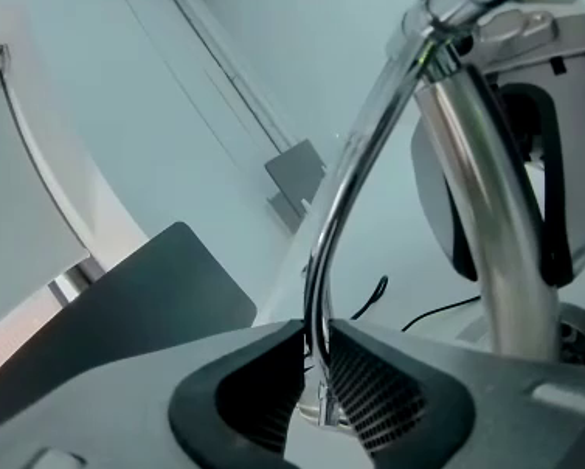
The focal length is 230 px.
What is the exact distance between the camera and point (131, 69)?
0.566 meters

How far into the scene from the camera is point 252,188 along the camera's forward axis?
89.8cm

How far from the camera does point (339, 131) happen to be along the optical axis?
4.743ft

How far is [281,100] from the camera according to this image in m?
1.411

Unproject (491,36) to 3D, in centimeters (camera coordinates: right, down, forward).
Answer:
(10.4, -10.4, 7.1)

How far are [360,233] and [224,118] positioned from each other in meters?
0.813

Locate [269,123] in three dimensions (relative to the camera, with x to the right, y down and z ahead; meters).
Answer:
(-0.152, -0.661, 1.309)

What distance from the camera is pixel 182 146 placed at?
0.655 metres

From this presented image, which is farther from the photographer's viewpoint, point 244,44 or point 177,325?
point 244,44

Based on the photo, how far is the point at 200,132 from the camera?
768mm

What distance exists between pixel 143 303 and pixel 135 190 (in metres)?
0.270

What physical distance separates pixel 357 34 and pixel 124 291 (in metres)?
1.715

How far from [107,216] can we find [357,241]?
1.814 feet

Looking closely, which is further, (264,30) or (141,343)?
(264,30)

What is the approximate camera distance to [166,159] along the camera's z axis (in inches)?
22.84

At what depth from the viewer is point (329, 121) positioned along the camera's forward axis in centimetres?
142.8

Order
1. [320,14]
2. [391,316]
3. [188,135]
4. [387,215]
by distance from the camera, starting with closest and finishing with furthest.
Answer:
[391,316]
[387,215]
[188,135]
[320,14]

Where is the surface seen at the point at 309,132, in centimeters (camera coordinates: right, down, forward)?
(10.6, -68.7, 148.1)

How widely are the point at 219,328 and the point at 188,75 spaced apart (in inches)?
39.71

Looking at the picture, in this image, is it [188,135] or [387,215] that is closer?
[387,215]

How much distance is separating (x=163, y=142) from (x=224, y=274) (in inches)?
16.63

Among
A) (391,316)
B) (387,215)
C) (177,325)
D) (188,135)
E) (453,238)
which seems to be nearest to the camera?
(453,238)

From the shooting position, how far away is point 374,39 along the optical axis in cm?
113.3
